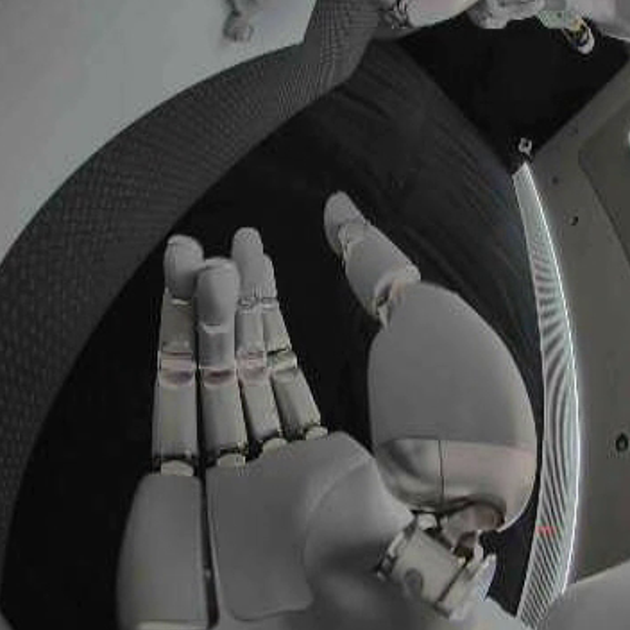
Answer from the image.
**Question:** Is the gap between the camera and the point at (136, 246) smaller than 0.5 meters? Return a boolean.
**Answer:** true

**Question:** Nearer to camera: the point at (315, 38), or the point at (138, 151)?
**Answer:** the point at (138, 151)

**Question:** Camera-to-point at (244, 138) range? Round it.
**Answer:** about 0.31 meters

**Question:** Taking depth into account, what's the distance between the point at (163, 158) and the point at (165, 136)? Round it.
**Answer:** about 0.02 meters

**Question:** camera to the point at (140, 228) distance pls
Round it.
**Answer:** about 0.21 meters

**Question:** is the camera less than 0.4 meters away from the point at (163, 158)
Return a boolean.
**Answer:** true

